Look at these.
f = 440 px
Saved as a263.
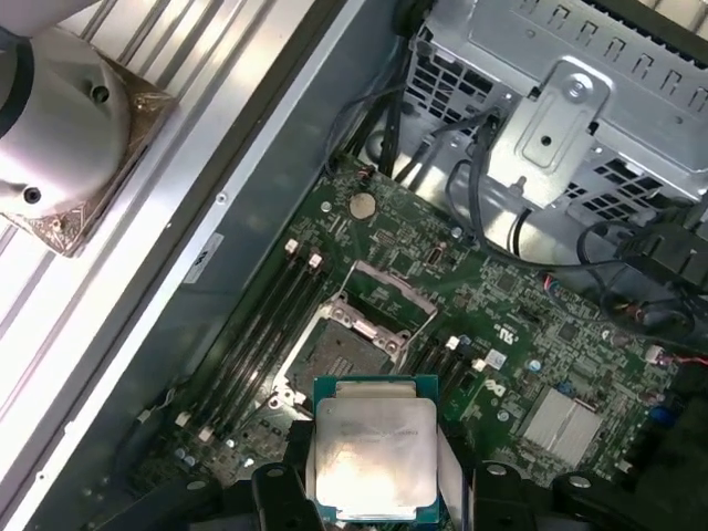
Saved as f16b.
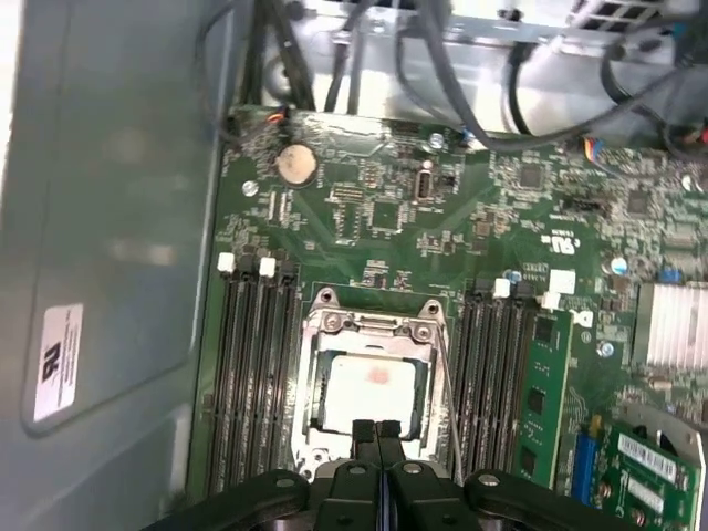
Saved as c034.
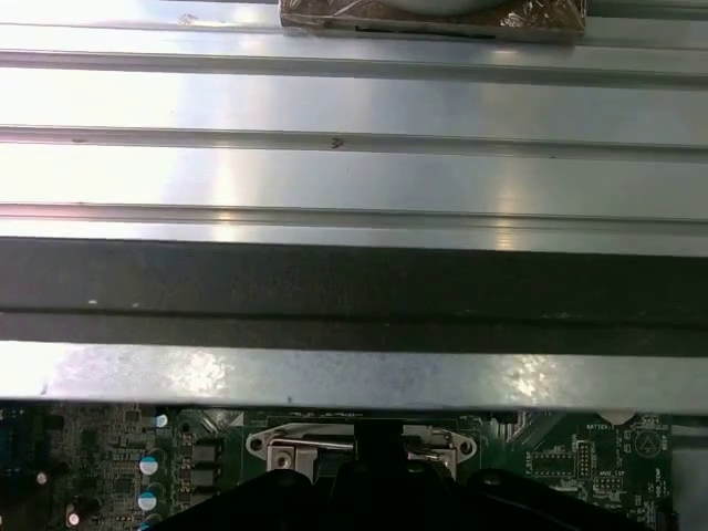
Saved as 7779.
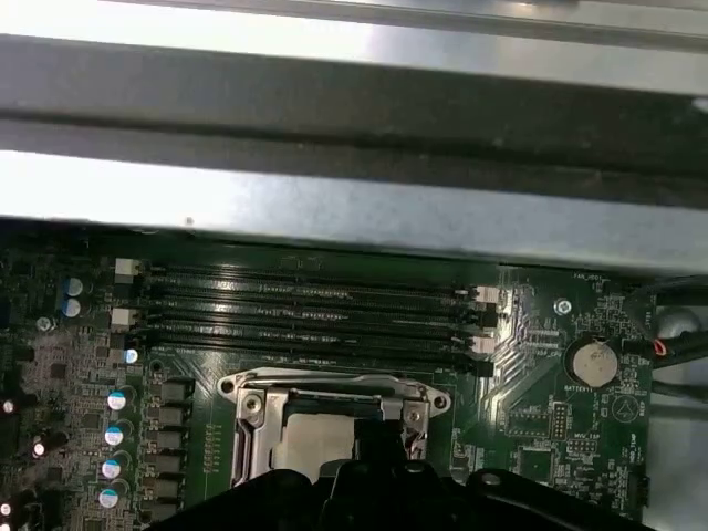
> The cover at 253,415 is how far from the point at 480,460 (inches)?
A string stretched from the point at 480,460 to the cover at 253,415 would measure 4.0 inches.
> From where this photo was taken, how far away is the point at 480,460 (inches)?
The range from the camera to the point at 480,460 is 7.6 inches.
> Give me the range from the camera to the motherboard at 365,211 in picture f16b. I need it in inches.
Measured from the camera, the motherboard at 365,211 in picture f16b is 9.0 inches away.
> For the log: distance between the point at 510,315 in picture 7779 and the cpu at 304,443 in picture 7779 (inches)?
The actual distance between the point at 510,315 in picture 7779 and the cpu at 304,443 in picture 7779 is close to 4.1 inches.
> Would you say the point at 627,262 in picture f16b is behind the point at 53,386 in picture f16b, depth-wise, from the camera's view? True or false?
true
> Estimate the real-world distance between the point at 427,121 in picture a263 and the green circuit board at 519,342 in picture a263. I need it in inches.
A string stretched from the point at 427,121 in picture a263 to the green circuit board at 519,342 in picture a263 would measure 7.4 inches.
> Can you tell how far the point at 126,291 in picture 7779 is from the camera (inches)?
Seen from the camera, the point at 126,291 in picture 7779 lies at a depth of 6.9 inches.
